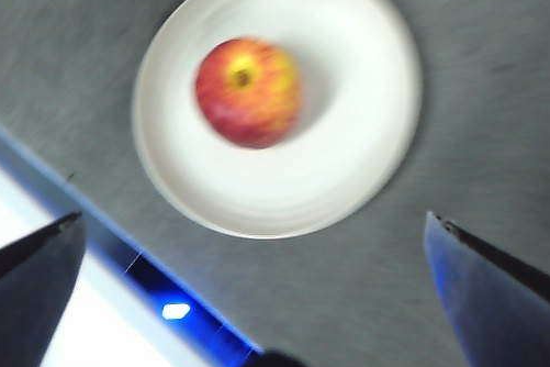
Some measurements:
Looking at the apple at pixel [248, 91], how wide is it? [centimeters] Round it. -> ~7 cm
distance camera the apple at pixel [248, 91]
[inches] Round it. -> ~12 in
